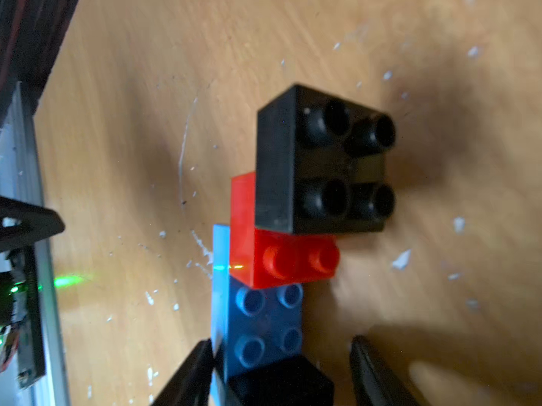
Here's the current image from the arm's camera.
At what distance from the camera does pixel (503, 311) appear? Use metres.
about 0.071 metres
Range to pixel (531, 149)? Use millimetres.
about 69 millimetres
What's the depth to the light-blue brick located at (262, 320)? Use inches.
about 3.4 inches
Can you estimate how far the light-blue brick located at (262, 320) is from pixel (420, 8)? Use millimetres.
about 113 millimetres
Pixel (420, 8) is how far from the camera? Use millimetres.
about 87 millimetres
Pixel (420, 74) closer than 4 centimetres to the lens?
no
